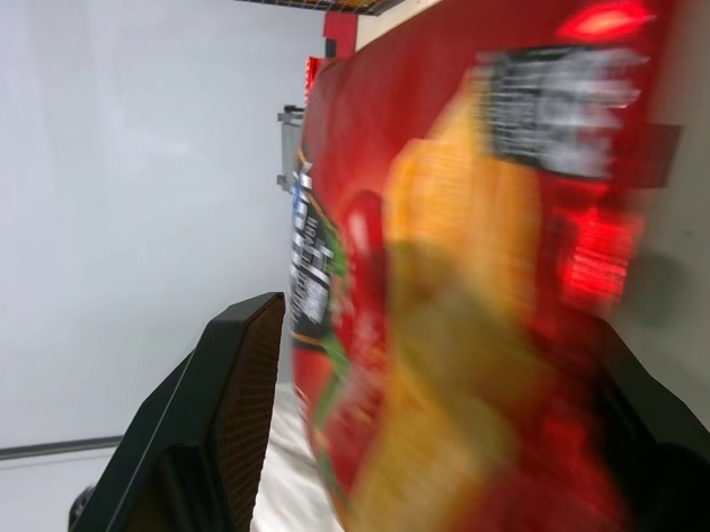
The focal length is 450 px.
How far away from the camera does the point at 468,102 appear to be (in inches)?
3.21

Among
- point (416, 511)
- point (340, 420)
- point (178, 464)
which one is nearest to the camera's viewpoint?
point (178, 464)

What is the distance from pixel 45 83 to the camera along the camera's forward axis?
788 millimetres

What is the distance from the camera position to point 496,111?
76mm

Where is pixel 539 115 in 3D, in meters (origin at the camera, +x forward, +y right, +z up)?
(0.068, 0.028, 0.023)

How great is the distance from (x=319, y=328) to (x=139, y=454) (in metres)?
0.09

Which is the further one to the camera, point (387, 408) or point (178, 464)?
point (387, 408)

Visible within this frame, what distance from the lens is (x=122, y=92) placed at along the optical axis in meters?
0.81

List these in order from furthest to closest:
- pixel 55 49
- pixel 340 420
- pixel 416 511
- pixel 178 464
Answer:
pixel 55 49 → pixel 340 420 → pixel 416 511 → pixel 178 464

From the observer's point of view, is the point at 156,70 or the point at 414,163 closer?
the point at 414,163

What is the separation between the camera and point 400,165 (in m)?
0.10

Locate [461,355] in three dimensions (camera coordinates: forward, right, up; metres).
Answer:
(0.076, 0.018, -0.015)

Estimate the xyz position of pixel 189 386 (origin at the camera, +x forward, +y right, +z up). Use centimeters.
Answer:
(6.7, -2.5, -1.8)

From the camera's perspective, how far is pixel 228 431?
0.216 ft

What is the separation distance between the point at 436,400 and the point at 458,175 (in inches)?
1.66

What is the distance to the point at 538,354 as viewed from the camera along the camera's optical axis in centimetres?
6.9

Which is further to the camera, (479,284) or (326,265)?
(326,265)

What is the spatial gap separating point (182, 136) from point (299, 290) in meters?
0.78

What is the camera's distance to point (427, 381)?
3.50 inches

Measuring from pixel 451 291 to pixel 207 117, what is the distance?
85.7cm

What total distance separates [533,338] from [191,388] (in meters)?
0.05

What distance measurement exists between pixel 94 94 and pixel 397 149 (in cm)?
89.8

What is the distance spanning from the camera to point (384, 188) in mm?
113
